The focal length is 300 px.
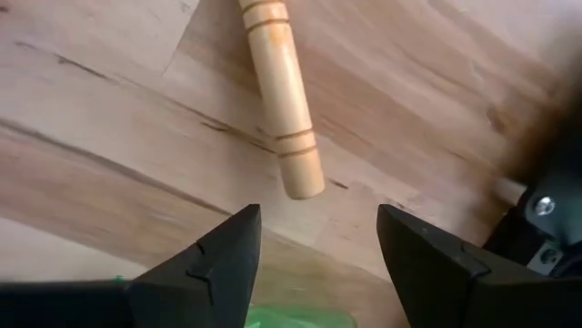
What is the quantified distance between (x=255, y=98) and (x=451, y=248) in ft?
0.33

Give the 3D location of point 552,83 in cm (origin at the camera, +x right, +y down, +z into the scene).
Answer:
(14.5, -4.6, 16.6)

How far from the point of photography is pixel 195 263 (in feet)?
0.21

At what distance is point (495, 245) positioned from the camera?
0.18 metres

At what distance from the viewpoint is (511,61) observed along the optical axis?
157 millimetres

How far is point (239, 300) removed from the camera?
7.8 cm

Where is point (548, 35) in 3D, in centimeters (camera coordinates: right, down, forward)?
(13.5, -6.9, 15.7)

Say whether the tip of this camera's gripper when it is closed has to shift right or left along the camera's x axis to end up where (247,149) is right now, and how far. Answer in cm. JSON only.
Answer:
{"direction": "left", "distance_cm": 3.4}

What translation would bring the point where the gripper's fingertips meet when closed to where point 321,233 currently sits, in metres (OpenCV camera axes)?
(0.003, 0.019, 0.053)

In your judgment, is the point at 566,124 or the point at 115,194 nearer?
the point at 115,194

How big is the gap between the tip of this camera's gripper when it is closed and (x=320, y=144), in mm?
48

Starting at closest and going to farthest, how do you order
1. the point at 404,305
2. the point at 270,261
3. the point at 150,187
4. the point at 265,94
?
1. the point at 404,305
2. the point at 265,94
3. the point at 150,187
4. the point at 270,261

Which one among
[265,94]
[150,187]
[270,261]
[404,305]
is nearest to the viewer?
[404,305]

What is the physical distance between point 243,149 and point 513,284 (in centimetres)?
11.4

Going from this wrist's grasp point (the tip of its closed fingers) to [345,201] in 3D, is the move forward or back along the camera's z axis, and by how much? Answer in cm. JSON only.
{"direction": "forward", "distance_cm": 5.0}

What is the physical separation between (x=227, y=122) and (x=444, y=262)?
4.11 inches

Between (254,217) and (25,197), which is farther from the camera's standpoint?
(25,197)

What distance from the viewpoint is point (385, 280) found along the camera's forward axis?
17.9 centimetres

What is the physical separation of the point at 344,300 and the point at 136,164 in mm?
137

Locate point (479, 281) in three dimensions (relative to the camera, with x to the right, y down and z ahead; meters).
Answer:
(0.036, 0.023, 0.057)

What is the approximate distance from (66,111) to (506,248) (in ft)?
0.78

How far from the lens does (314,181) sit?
0.12m

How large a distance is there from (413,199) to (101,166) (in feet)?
0.52

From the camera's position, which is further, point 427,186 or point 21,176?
point 427,186

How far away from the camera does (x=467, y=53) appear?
15.1 cm

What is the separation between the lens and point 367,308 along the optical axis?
0.598ft

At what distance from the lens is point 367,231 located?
0.549 feet
